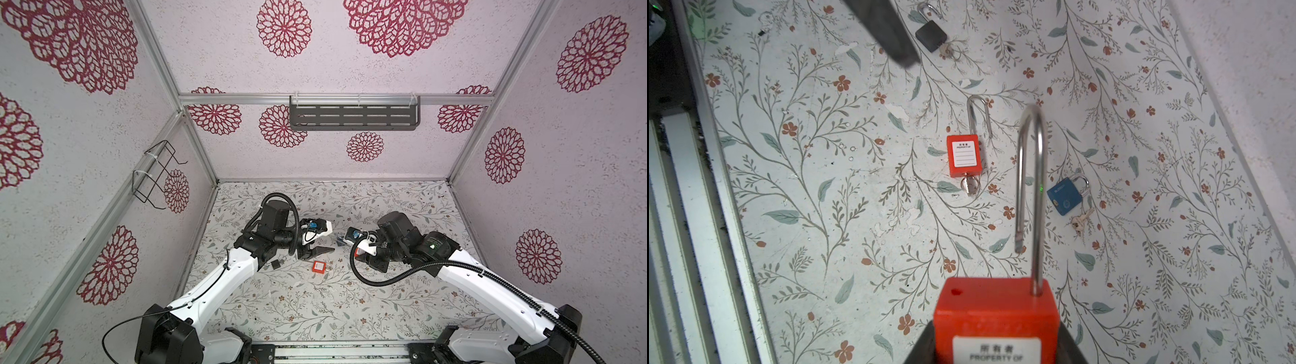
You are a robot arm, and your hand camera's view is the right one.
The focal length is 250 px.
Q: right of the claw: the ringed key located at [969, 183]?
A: no
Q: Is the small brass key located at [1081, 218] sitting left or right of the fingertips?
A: Confirmed: right.
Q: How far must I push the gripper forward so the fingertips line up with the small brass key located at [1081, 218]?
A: Close to 23 cm.
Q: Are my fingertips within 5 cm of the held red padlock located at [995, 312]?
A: yes
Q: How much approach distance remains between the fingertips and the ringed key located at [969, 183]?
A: Approximately 23 cm.
